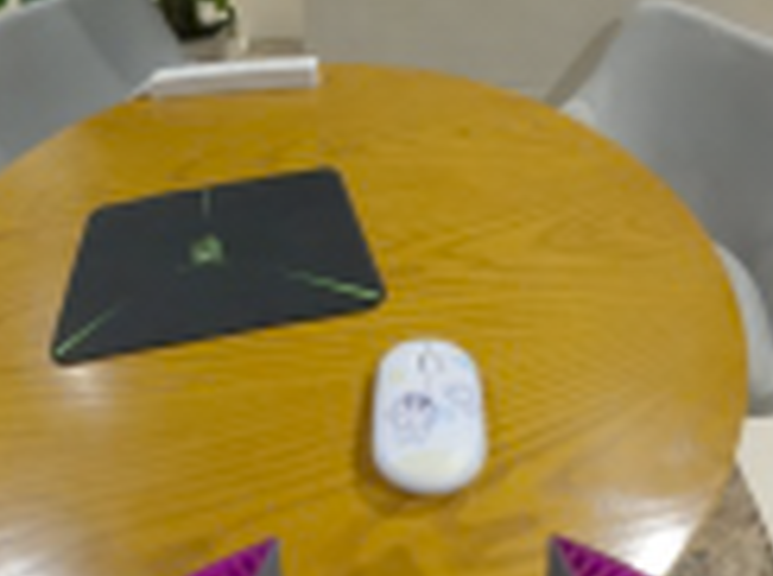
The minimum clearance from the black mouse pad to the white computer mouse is 6 cm.
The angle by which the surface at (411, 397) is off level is 7 deg.
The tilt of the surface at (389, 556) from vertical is 90 deg.
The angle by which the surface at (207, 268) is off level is 2 deg.
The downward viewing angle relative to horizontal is 41 deg.
